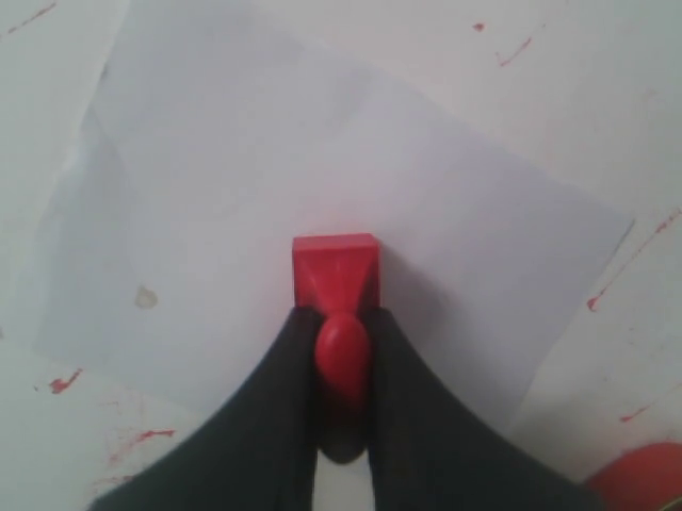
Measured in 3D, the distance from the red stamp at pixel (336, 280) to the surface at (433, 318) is 3.5 centimetres.
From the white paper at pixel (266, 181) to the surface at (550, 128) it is 7.0 centimetres.
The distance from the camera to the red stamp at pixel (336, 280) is 11.4 centimetres.
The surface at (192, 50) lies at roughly 12.1 centimetres from the camera.
